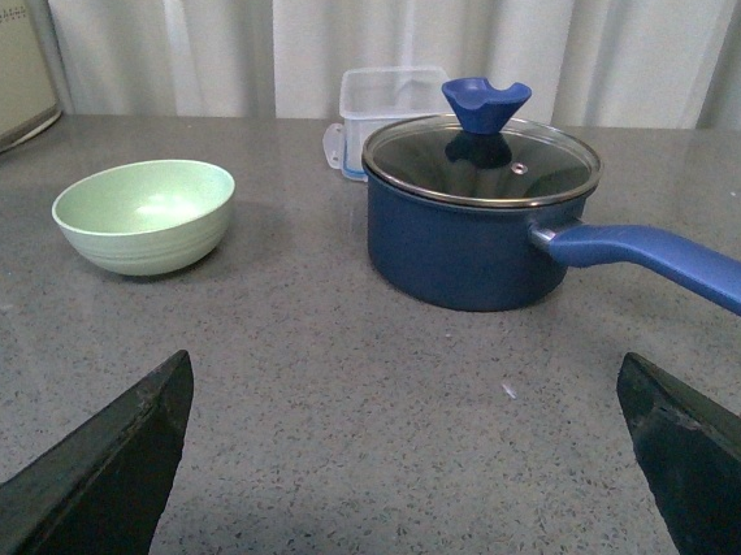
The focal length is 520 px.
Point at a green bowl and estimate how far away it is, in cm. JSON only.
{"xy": [146, 217], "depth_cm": 45.5}
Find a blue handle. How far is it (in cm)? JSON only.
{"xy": [484, 107], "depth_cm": 33.7}
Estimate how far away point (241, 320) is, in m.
0.356
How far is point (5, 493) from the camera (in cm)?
6.4
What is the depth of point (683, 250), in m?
0.252
